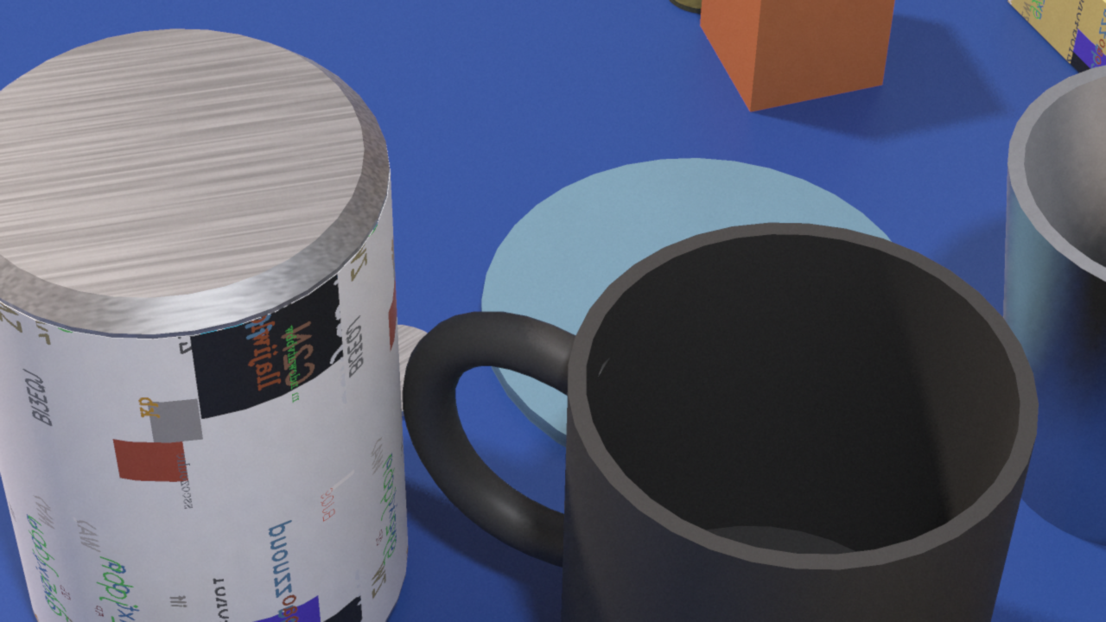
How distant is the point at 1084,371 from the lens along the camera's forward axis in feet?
1.43

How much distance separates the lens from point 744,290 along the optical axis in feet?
1.38

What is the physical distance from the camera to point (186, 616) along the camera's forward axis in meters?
0.41

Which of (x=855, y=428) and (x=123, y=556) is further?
(x=855, y=428)

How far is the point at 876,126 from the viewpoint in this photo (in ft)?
1.84

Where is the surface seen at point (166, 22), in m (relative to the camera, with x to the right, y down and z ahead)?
(-0.096, -0.072, 0.584)

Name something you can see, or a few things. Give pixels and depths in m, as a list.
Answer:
- can (199,336): 0.365 m

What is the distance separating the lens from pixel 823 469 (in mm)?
454

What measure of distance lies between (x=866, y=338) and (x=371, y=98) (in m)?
0.18

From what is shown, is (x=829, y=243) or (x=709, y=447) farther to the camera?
(x=709, y=447)

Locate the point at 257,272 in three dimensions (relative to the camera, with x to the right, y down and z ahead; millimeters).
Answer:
(-46, -6, 367)

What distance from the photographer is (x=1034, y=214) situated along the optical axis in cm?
42.5

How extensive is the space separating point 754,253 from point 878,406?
0.139ft

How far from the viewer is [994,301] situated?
0.52 m

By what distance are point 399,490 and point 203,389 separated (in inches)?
2.89

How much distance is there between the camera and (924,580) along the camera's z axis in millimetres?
368

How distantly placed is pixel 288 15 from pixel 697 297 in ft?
0.67

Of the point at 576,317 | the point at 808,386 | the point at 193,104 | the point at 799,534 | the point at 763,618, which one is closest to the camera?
the point at 763,618
